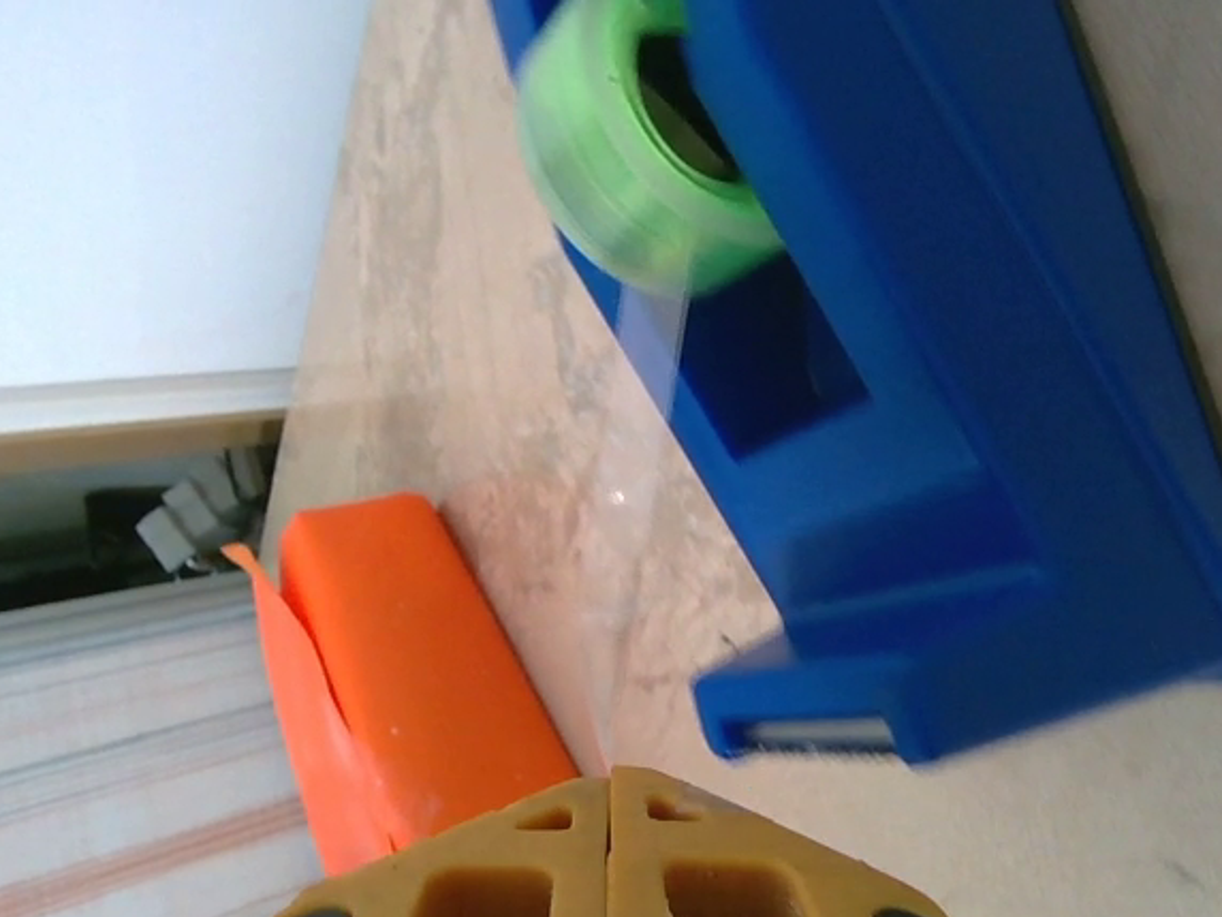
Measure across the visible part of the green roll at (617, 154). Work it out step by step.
Physical size ≈ 2.4 cm
Endpoints: (537, 187), (707, 118)
Size in the image = sqrt((707 - 537)^2 + (187 - 118)^2) = 183 px
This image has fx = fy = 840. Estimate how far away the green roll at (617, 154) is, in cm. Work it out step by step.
Depth = focal length * physical size / size in the image = 840 * 2.4 / 183 = 11.0 cm
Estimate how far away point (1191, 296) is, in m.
0.12
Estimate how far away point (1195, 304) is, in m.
0.12
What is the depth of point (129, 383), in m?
0.67
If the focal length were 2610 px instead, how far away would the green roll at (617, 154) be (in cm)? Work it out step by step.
Depth = focal length * physical size / size in the image = 2610 * 2.4 / 183 = 34.2 cm
